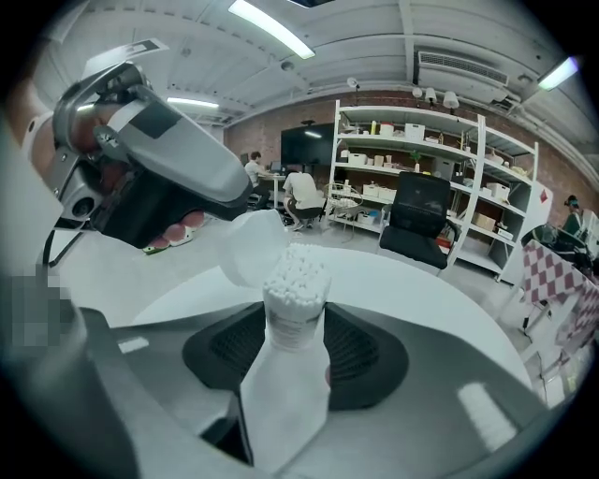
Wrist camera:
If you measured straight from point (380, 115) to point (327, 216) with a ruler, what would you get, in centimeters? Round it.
167 centimeters
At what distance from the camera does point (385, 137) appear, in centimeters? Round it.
134 centimeters
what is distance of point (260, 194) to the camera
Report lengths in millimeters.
2639 millimeters
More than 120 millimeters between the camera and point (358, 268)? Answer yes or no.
Yes
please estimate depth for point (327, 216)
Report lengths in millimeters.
2149 millimeters
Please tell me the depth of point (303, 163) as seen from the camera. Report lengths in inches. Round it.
90 inches
